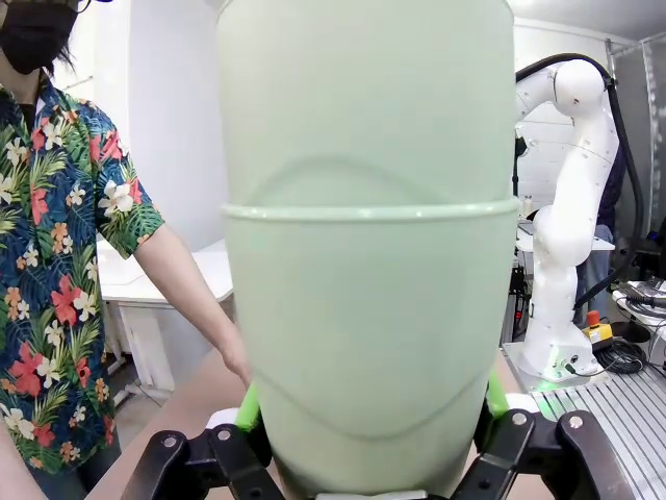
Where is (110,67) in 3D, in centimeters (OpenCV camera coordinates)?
(-126.6, -107.8, 166.8)

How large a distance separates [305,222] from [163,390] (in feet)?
8.111

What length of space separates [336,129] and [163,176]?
2.327m

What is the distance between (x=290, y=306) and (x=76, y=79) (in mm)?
3108

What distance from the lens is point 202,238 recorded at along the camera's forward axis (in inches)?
99.86

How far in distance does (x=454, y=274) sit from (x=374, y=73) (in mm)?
39

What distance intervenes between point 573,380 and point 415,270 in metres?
0.931

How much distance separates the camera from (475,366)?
0.081m

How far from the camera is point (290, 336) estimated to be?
0.076 meters

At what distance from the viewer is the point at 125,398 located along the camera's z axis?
204.7cm

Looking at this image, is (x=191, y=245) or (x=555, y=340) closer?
(x=555, y=340)

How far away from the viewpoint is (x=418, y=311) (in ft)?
0.229

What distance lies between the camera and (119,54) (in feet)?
5.408

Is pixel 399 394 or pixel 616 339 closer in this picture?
pixel 399 394

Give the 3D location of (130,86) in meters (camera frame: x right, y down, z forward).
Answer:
(-1.123, -0.941, 1.710)

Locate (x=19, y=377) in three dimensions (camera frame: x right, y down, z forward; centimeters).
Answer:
(-44.5, 16.7, 37.7)

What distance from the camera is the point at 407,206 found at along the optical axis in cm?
6.4

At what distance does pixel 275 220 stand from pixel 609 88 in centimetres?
84.1

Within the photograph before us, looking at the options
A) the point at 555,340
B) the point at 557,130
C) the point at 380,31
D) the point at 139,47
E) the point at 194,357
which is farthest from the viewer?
the point at 557,130

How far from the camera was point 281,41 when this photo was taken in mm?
58

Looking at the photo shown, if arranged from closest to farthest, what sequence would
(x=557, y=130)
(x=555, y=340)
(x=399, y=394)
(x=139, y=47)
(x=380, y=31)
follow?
1. (x=380, y=31)
2. (x=399, y=394)
3. (x=555, y=340)
4. (x=139, y=47)
5. (x=557, y=130)

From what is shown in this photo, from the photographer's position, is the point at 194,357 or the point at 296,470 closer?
the point at 296,470

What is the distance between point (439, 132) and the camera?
0.200 ft
